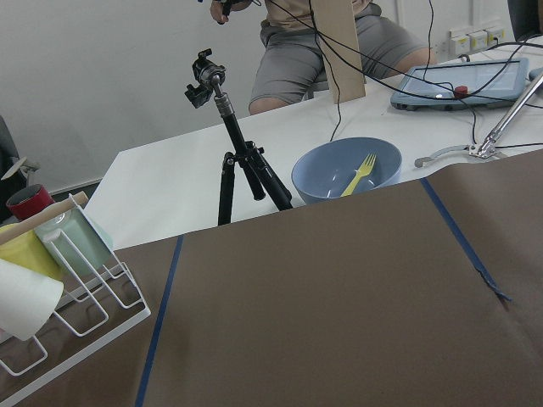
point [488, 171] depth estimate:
57.3 cm
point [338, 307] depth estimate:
45.9 cm
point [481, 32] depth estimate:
223.3 cm
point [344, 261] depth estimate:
51.2 cm
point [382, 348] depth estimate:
40.4 cm
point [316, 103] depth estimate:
117.9 cm
